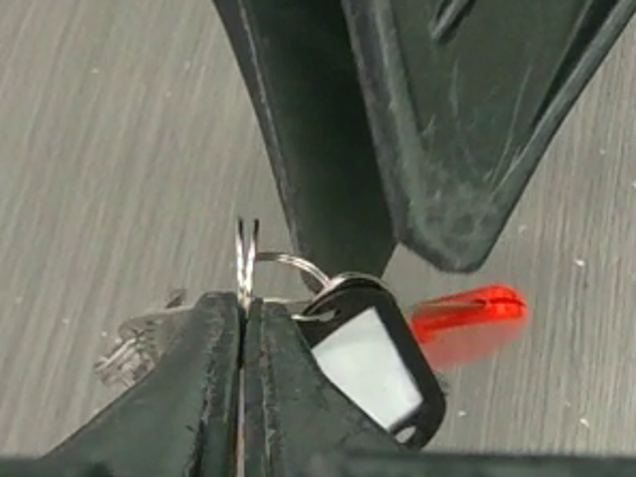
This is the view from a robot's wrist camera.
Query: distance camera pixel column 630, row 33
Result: 0.503m.
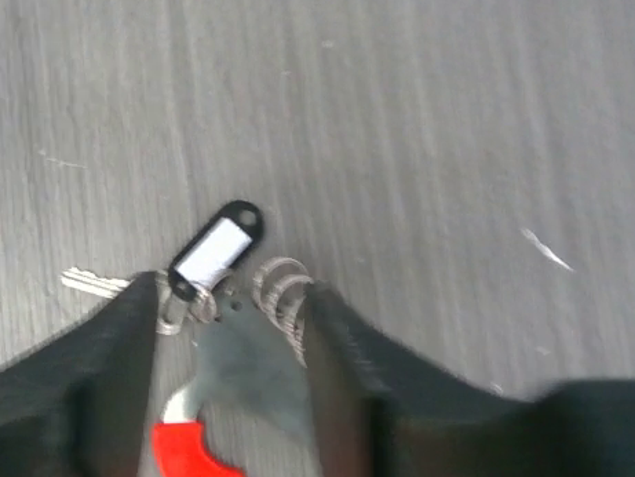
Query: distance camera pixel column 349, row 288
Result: 0.251m.
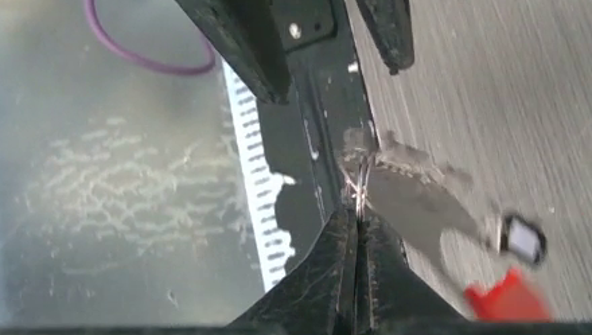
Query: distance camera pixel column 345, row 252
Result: 0.113m.
